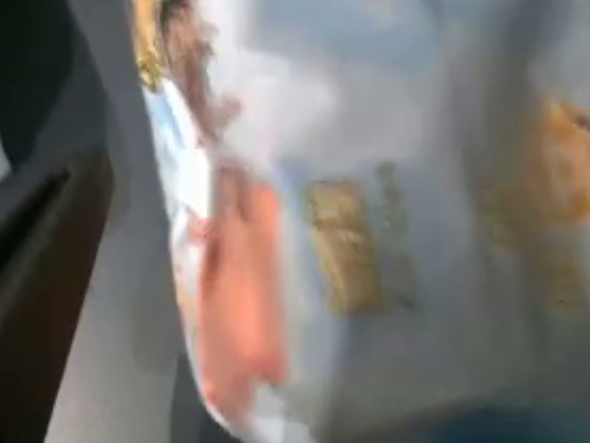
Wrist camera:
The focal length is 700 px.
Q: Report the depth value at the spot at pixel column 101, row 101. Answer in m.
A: 0.208 m
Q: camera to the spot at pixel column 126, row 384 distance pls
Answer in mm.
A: 195 mm
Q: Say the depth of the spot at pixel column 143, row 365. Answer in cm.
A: 19.7 cm
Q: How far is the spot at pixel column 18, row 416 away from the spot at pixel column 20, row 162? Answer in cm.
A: 12.3 cm
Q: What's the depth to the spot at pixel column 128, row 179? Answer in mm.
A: 206 mm
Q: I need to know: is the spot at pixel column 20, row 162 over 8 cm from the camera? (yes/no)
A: yes
